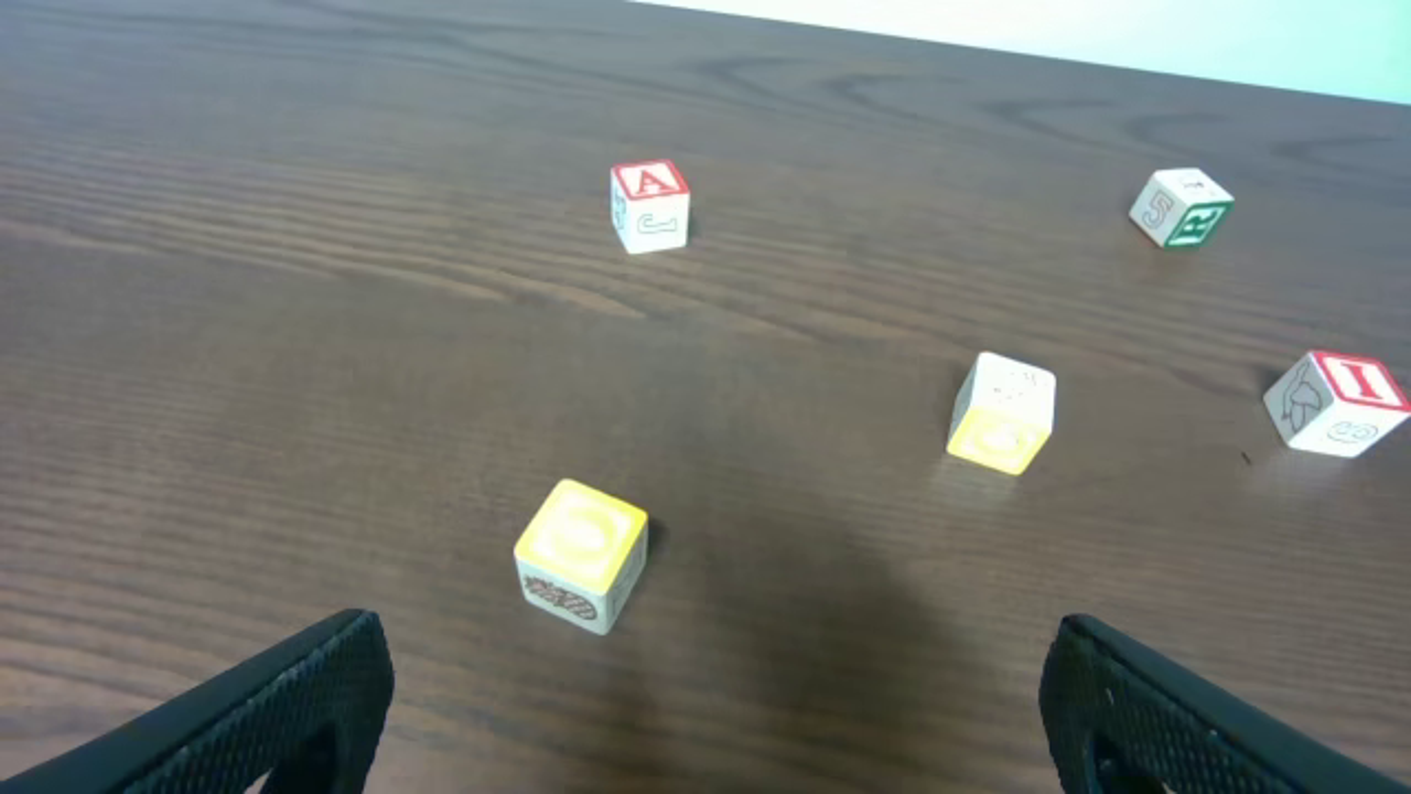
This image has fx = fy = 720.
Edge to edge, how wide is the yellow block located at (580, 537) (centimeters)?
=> Best guess: 2.9 cm.
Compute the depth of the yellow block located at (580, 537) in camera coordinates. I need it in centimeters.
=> That's 20.7 cm.
